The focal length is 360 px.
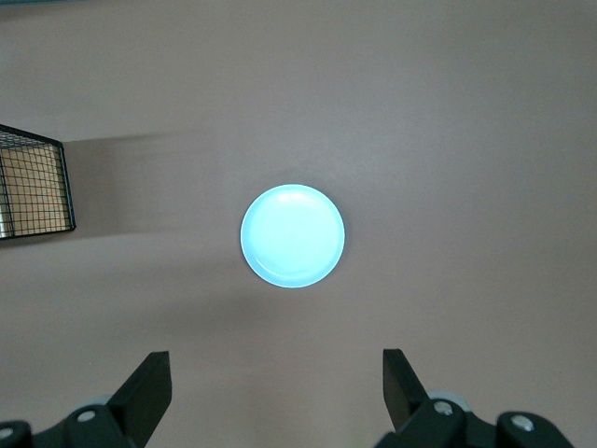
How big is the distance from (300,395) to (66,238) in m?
0.52

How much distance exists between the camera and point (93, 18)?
24.28 inches

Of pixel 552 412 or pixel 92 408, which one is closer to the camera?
pixel 92 408

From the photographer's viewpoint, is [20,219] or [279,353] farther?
[279,353]

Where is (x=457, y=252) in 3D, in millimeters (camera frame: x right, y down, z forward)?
(293, 50, 672)

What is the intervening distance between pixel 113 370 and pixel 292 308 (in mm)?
354

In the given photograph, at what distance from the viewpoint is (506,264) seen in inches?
26.65

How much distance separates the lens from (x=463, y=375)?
27.28 inches

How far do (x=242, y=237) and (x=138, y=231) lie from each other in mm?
190

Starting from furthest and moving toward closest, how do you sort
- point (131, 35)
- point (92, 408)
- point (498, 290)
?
1. point (498, 290)
2. point (131, 35)
3. point (92, 408)

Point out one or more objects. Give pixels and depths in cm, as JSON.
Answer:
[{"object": "plate", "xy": [294, 236], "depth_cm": 65.9}]

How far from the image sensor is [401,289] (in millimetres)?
675

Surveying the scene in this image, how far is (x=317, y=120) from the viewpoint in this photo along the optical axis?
0.64 meters

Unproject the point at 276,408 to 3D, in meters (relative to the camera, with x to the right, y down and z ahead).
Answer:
(-0.046, 0.349, 0.686)

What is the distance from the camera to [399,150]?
0.65m

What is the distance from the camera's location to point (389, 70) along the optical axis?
2.099ft

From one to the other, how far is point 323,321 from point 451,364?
0.868 feet

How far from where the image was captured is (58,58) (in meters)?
0.62
